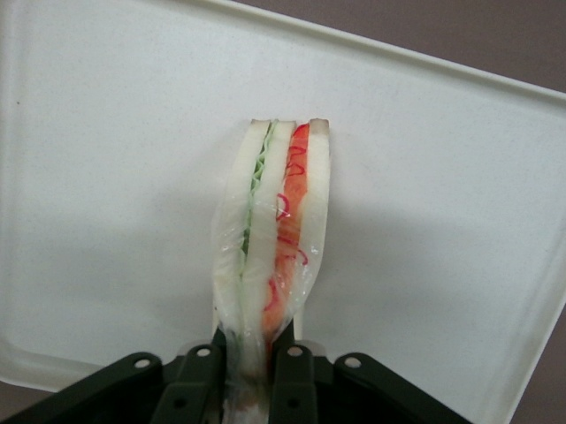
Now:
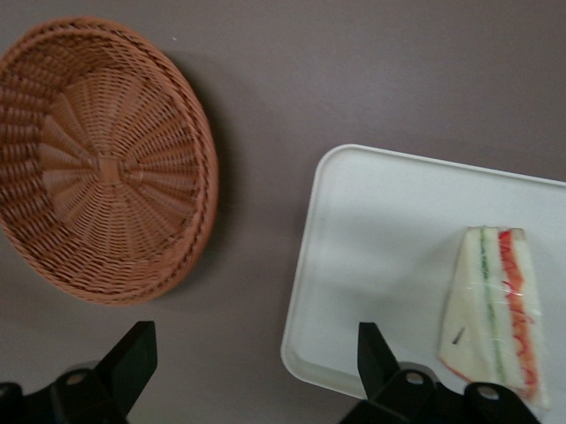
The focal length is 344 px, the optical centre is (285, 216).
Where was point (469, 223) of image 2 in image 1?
[254, 115]
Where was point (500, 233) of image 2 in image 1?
[296, 128]
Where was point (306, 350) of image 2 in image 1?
[23, 332]
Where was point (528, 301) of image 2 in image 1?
[306, 226]
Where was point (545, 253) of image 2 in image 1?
[360, 165]
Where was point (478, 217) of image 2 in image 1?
[266, 105]
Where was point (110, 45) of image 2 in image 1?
out of view
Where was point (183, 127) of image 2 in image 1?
out of view
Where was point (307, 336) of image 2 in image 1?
[21, 310]
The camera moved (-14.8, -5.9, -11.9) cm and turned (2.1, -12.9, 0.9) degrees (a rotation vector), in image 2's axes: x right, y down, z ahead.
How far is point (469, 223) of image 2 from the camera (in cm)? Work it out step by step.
In image 1: (254, 115)
Lens distortion: small
With the camera's turn undone = (254, 115) rotated by (-2.1, 12.9, -0.9) degrees = (330, 128)
Parallax in x = 330 − 469 = -139 px
Pixels from centre = 330 − 285 = 45 px
Depth = (focal length × move right − pixels from centre × move ahead) / parallax = (344 × (-14.8) − 45 × (-11.9)) / (-139) = (-5091.2 − (-535.5)) / (-139) = -4555.7 / (-139) = 32.8 cm
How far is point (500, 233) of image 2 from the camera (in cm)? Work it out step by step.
In image 1: (296, 128)
Lens distortion: small
With the camera's turn undone = (296, 128) rotated by (-2.1, 12.9, -0.9) degrees = (374, 138)
Parallax in x = 374 − 500 = -126 px
Pixels from centre = 374 − 285 = 89 px
Depth = (focal length × move right − pixels from centre × move ahead) / parallax = (344 × (-14.8) − 89 × (-11.9)) / (-126) = (-5091.2 − (-1059.1)) / (-126) = -4032.1 / (-126) = 32.0 cm
